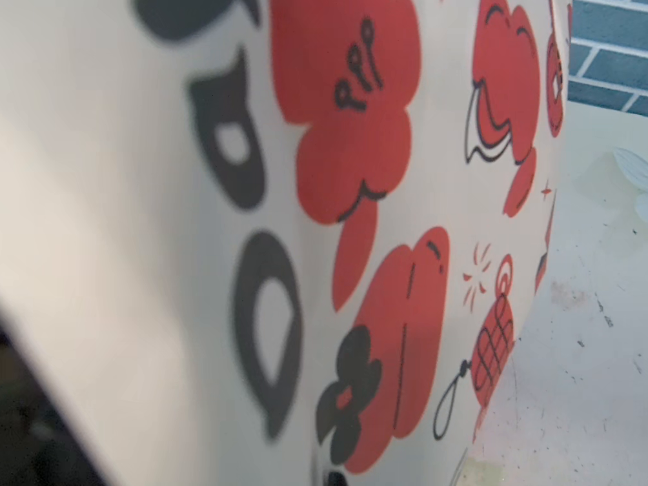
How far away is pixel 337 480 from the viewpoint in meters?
0.092

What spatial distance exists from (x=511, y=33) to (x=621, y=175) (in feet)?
1.157

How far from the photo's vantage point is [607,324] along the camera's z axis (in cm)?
36.0

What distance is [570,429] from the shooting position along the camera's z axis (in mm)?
322

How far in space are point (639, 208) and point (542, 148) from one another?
301mm

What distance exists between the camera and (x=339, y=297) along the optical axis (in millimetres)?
98

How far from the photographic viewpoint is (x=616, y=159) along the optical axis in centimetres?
43.4

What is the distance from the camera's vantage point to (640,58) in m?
0.436

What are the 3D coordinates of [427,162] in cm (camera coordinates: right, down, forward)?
(2.7, -1.9, 11.6)

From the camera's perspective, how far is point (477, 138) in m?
0.137

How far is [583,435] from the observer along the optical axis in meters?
0.321

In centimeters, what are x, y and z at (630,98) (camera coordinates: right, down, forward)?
(32.3, -14.3, 47.2)

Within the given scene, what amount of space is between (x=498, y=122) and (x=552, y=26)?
7.0 cm

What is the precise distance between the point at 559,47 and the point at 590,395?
25.4 centimetres

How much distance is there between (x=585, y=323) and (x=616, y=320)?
0.087 ft

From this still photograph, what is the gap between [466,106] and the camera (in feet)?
0.421

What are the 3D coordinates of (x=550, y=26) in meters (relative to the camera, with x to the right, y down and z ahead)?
(0.093, -0.084, 0.184)
